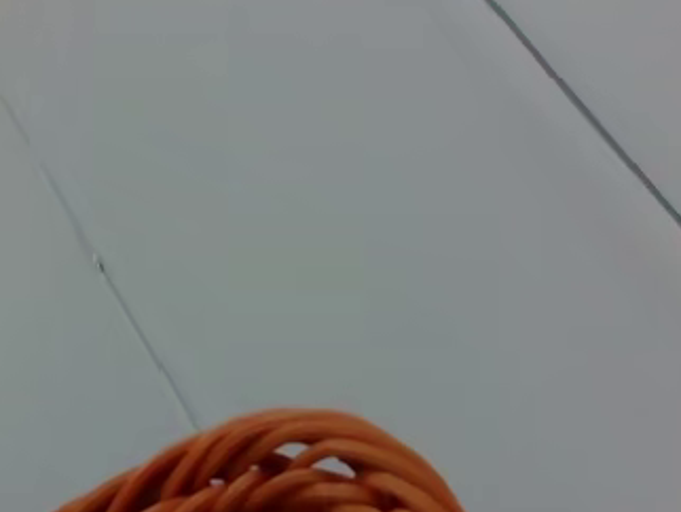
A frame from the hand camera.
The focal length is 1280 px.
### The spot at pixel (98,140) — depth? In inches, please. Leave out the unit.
34.7

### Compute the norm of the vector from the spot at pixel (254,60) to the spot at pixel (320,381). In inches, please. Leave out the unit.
7.3

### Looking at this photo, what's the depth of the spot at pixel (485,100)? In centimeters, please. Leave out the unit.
59.3

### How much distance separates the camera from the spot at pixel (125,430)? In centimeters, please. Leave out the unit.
90.1

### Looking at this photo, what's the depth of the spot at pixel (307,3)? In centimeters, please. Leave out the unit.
68.3

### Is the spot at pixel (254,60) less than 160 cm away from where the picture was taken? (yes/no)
Yes.

